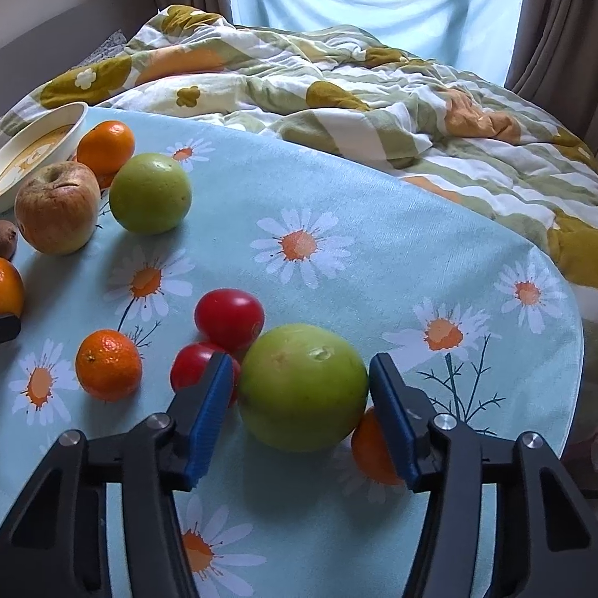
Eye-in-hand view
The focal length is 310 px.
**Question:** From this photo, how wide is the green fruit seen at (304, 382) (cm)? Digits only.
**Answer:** 4.7

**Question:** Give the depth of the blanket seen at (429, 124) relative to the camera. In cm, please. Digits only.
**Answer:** 55.2

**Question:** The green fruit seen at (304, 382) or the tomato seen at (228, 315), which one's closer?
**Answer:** green fruit

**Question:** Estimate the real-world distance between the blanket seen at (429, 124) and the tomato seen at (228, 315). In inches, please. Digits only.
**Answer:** 24.3

